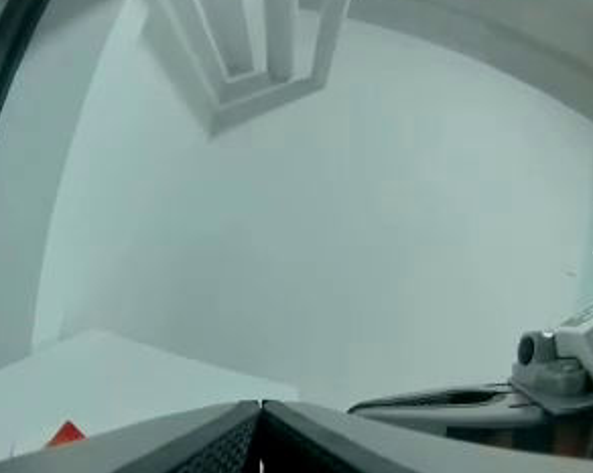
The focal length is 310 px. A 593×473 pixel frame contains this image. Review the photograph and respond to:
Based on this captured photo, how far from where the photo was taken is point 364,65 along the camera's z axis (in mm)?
1615

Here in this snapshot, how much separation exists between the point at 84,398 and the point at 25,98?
68.4 centimetres

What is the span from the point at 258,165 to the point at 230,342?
2.989 feet

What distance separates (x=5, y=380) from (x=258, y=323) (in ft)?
3.836

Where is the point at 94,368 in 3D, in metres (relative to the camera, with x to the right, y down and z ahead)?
(-0.426, 0.285, 0.536)

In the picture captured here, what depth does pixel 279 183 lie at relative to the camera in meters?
1.530

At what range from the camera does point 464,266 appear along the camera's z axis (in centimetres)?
155.7

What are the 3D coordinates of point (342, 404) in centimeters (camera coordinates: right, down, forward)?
(25.6, 88.0, 148.9)

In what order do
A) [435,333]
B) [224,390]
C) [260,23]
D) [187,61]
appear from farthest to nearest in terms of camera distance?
[435,333] → [260,23] → [187,61] → [224,390]

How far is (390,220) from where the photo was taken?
1.548 meters

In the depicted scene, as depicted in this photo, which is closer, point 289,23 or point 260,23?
point 289,23

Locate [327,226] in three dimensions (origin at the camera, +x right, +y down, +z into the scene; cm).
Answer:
(15.7, -5.1, 152.6)

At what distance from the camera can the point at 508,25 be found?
1772 millimetres

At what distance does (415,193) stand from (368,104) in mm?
537

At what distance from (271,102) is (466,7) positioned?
162.2cm

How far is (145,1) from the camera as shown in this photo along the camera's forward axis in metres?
0.612

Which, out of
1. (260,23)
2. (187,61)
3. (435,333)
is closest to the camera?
(187,61)

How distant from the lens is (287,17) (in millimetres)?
1108

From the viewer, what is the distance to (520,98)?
1670 mm

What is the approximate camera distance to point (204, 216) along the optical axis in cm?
149.4

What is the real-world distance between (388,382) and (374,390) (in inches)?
3.36

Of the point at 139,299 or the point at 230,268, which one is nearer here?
the point at 139,299

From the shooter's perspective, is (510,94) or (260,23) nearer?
(260,23)
